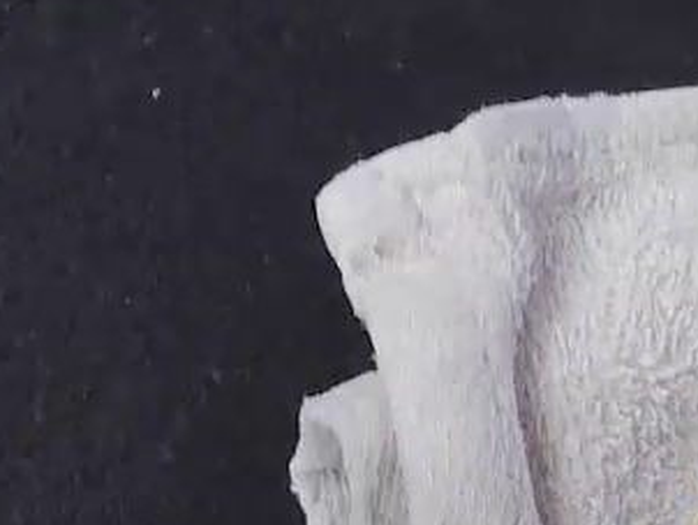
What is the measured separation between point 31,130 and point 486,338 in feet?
0.246

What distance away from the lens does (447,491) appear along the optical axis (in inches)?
7.08

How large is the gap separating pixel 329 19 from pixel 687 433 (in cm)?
8.6

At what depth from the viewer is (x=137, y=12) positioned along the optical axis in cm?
19.5

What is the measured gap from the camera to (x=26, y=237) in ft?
0.611

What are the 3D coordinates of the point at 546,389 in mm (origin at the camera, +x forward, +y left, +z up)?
(186, -29, -19)

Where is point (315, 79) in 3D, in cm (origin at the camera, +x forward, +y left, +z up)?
(19.8, 0.5, 2.8)

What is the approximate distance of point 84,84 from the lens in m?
0.192

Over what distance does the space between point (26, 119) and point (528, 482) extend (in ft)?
0.304

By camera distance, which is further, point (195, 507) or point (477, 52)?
point (477, 52)

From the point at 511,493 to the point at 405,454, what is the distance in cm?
1.6

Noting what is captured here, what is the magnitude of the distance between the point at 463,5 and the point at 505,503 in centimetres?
8.1

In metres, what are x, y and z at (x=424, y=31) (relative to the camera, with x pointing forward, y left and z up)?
(0.203, -0.012, 0.037)

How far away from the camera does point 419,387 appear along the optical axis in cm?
18.2

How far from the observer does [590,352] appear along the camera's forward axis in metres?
0.187

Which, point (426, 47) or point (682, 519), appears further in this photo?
point (426, 47)

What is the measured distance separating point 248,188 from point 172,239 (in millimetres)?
14

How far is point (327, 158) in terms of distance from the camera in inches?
7.73

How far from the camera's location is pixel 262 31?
0.198 meters

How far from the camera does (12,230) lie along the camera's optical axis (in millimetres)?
186
